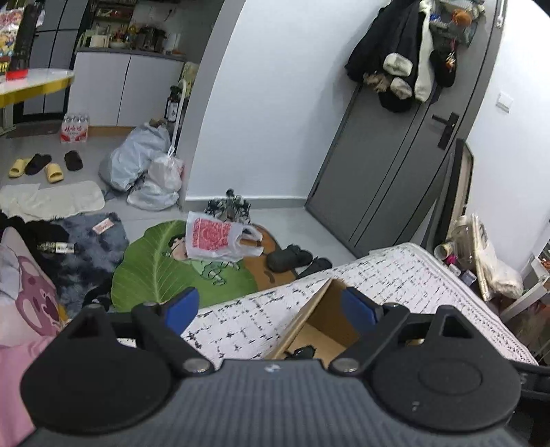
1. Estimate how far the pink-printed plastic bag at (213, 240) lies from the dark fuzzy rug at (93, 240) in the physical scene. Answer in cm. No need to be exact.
Approximately 53 cm
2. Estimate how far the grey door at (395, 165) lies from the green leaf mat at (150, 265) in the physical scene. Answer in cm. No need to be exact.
Approximately 134 cm
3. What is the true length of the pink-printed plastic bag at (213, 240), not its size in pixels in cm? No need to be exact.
Approximately 36 cm
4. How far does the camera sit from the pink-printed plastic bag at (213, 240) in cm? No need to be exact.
Approximately 109 cm
